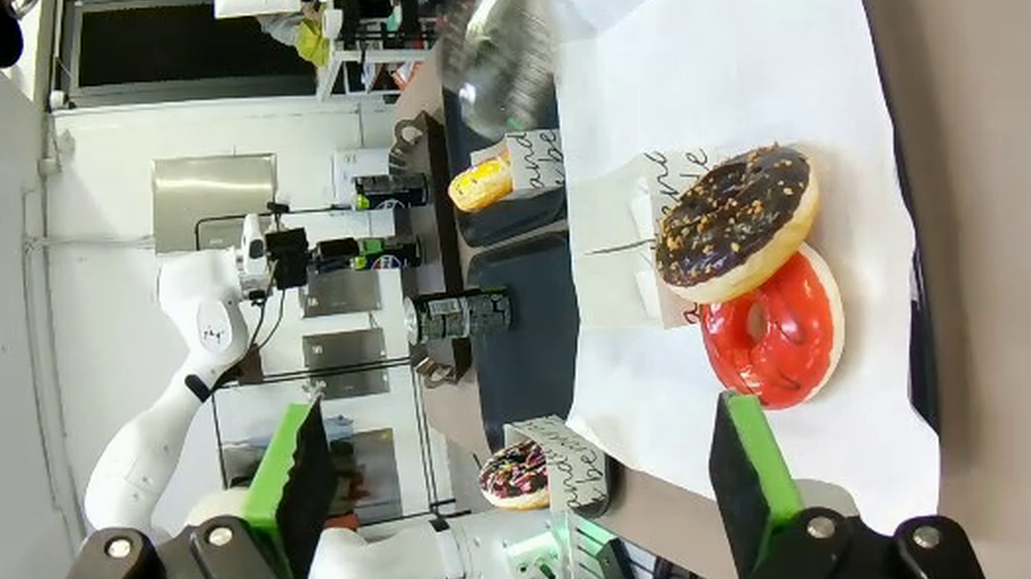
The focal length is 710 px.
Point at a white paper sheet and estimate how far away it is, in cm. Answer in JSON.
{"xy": [715, 30], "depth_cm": 39.7}
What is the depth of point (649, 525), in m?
0.533
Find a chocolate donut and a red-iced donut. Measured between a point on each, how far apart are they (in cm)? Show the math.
Chocolate donut: at (731, 230), depth ≈ 31.5 cm
Red-iced donut: at (776, 338), depth ≈ 32.6 cm
Gap in the image plane ≈ 6.1 cm
Depth gap = 32.6 - 31.5 = 1.1 cm
Distance = √(gap in the image plane² + depth gap²) = √(6.1² + 1.1²) = 6.2 cm
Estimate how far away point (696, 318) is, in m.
0.393
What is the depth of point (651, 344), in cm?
46.7
